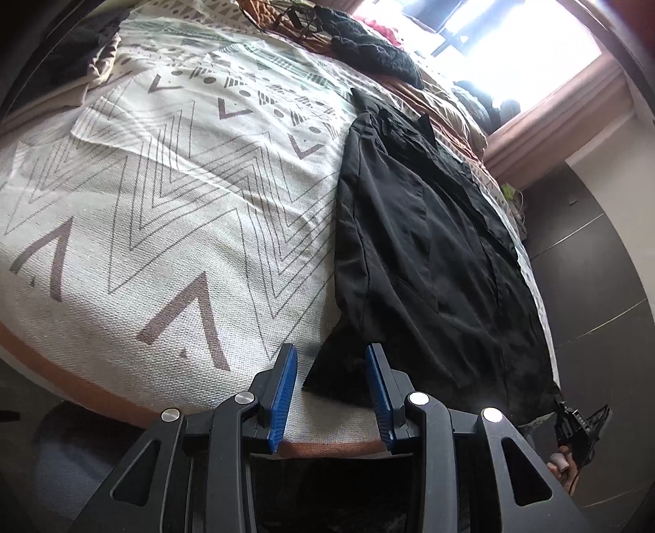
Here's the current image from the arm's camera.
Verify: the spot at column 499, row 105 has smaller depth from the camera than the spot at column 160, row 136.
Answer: No.
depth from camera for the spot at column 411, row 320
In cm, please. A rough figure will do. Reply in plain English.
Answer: The spot at column 411, row 320 sits 16 cm from the camera.
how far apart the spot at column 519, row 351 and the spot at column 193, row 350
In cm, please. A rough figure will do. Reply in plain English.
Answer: The spot at column 193, row 350 lies at a distance from the spot at column 519, row 351 of about 39 cm.
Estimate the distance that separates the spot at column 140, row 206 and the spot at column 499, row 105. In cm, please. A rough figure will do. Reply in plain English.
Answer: A straight line from the spot at column 140, row 206 to the spot at column 499, row 105 would be 224 cm long.
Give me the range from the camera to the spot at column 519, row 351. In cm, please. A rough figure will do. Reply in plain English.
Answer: The camera sees the spot at column 519, row 351 at a depth of 28 cm.
